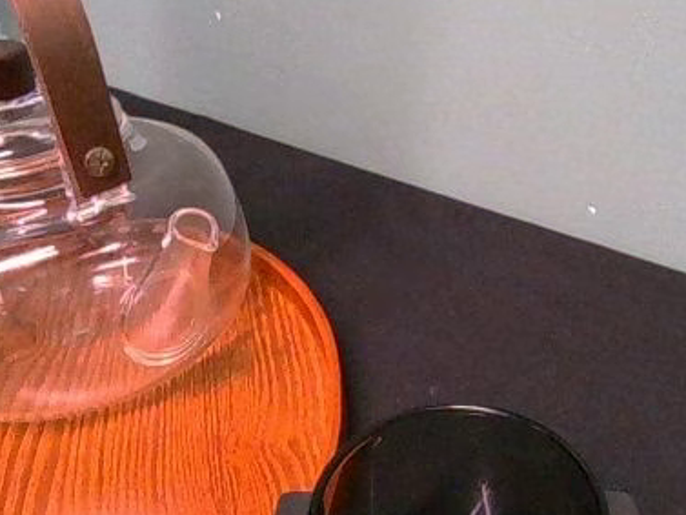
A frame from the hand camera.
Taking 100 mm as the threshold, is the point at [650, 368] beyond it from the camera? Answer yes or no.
Yes
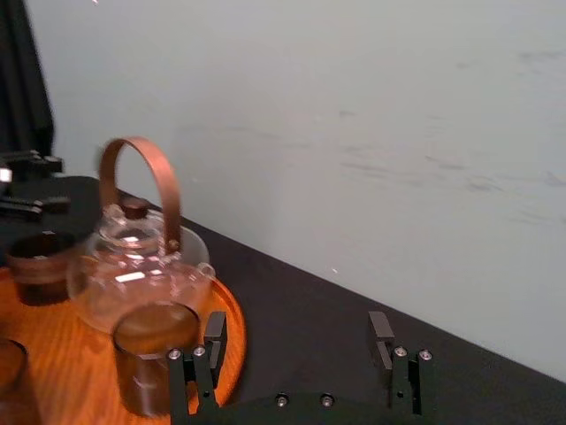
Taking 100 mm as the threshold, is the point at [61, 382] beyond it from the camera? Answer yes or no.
Yes
